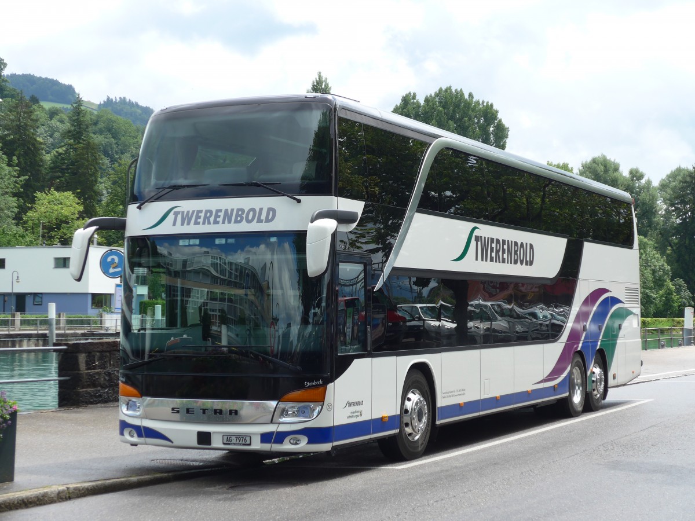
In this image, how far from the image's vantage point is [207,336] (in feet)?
31.6

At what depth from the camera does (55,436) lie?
12281mm

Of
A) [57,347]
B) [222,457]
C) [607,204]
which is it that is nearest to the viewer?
[222,457]

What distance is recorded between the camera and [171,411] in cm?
977

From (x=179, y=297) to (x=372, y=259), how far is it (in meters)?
2.30

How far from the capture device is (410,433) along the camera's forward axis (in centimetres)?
1134

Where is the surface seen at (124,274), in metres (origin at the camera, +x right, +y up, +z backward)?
(-2.54, -0.15, -10.20)

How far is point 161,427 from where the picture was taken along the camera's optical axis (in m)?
9.80

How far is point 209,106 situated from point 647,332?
36.7 meters

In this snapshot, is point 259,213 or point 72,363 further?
point 72,363

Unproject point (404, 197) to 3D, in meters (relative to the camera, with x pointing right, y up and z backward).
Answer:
(0.72, 0.79, -11.27)

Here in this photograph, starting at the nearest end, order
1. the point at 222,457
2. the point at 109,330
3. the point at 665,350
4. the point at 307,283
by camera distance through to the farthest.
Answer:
the point at 307,283
the point at 222,457
the point at 665,350
the point at 109,330

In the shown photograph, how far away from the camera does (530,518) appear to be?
7.61 metres

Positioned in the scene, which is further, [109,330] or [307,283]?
[109,330]

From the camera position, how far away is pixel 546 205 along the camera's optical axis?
15727 mm

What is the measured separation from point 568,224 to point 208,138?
28.1ft

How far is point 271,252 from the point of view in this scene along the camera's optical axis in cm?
956

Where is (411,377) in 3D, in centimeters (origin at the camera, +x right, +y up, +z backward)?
(81, -149, -1135)

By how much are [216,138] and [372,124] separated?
1939mm

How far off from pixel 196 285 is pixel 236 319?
0.59 metres

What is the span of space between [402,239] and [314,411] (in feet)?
9.05

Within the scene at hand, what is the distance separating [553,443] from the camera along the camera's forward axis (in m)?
12.8
